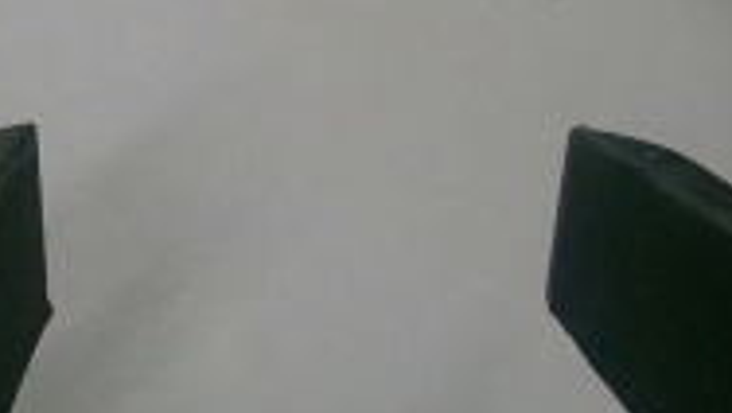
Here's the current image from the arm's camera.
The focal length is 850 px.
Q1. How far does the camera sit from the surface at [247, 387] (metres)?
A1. Approx. 0.155 metres

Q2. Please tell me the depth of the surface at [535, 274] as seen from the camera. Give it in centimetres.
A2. Approx. 20.3 centimetres

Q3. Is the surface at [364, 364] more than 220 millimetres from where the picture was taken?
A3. No

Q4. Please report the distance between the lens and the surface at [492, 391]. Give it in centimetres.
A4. Approx. 18.3 centimetres

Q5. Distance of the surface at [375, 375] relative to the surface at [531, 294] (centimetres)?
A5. Approx. 4.8 centimetres

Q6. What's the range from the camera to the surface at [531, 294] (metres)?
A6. Approx. 0.200 metres

